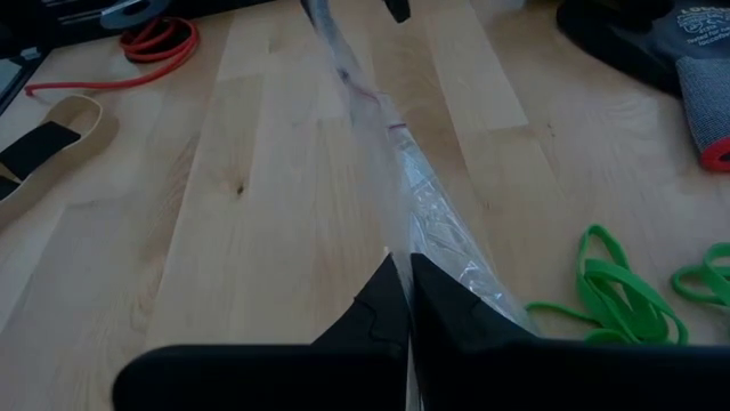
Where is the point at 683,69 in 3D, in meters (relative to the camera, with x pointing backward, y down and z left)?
(-0.206, -0.078, -0.177)

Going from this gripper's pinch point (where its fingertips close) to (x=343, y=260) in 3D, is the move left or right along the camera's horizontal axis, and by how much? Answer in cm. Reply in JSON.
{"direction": "left", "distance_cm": 2.3}

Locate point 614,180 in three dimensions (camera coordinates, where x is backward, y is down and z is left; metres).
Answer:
(-0.186, -0.013, -0.124)

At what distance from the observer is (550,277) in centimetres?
16.3

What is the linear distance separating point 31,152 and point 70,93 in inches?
4.19

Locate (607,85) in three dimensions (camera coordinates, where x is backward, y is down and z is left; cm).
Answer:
(-22.7, -7.5, -14.7)

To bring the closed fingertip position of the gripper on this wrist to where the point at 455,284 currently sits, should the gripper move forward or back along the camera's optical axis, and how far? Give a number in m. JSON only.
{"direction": "back", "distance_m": 0.029}

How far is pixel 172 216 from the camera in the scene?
0.727 feet

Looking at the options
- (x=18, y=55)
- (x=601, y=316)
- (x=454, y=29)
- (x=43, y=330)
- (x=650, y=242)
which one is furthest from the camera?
(x=18, y=55)

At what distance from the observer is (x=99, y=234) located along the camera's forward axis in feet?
0.73

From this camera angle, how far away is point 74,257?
21.6 cm

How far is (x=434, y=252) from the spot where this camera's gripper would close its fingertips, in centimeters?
7.0

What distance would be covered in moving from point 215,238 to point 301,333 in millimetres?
80

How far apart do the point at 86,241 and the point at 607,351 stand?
269mm

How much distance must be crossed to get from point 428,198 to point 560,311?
0.08m

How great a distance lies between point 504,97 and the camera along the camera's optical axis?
0.770 ft

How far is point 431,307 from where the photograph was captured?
7.1 centimetres

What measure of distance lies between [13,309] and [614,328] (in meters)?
0.30

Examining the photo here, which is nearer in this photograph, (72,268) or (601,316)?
(601,316)

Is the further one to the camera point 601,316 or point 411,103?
point 411,103

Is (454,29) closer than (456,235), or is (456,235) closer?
(456,235)

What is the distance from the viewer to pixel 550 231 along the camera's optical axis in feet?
0.58

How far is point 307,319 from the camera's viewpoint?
170 mm

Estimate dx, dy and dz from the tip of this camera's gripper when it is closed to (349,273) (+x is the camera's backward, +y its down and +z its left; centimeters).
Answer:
(-7.1, 1.4, 2.0)

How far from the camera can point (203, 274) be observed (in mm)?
194

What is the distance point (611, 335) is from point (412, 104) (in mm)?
169

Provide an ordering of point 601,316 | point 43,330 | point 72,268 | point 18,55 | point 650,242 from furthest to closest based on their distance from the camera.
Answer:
point 18,55, point 72,268, point 43,330, point 650,242, point 601,316
